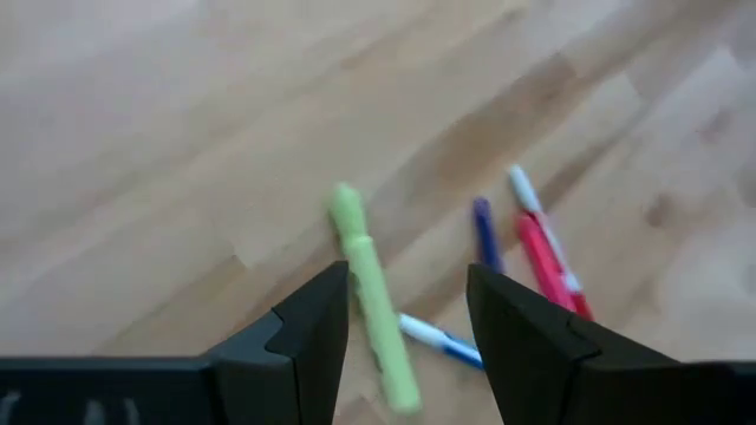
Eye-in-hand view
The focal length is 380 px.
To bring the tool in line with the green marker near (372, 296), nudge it left.
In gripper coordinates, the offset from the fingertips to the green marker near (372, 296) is 1.4 cm to the left, 5.2 cm down and 7.6 cm forward.
